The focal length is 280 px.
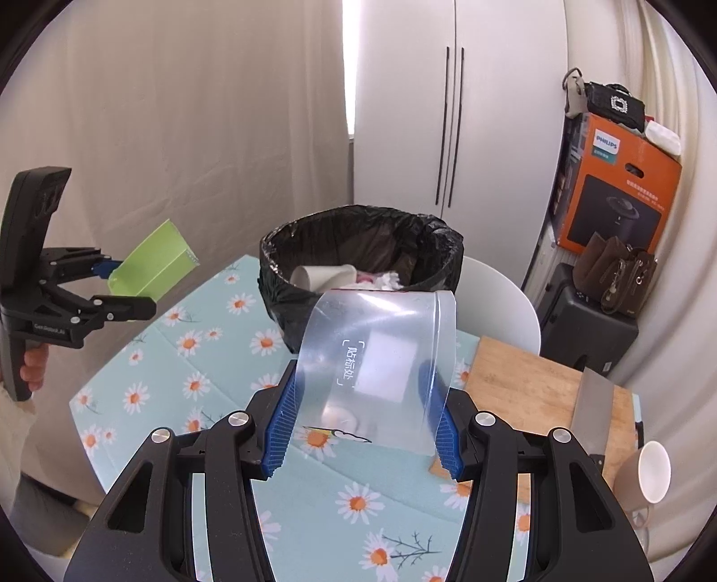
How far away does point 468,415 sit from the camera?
82 millimetres

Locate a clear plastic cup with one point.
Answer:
[381,358]

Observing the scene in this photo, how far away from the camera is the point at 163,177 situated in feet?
1.806

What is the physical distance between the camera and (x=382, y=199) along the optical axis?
1387 mm

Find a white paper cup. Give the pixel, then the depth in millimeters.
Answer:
(323, 276), 410 millimeters

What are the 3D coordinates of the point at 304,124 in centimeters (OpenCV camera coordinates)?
(-21.0, -68.9, 92.9)

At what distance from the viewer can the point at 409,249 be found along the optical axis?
430mm

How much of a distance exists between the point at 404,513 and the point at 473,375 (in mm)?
221

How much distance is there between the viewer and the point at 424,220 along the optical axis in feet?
1.236

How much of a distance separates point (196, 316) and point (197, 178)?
433 millimetres

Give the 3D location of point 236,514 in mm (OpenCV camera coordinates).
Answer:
(-26, 47, 42)

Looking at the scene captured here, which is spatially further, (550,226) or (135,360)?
(550,226)

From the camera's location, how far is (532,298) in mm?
1114

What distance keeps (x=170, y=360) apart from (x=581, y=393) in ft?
2.338

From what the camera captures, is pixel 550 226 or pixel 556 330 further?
pixel 550 226

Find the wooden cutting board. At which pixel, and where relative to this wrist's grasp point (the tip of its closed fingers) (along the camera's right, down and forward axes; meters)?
(524, 394), offset (0.249, 0.108, 0.210)

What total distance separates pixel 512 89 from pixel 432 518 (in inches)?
52.61

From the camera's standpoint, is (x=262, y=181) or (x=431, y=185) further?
(x=431, y=185)

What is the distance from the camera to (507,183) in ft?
3.322

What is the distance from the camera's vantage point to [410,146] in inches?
44.88
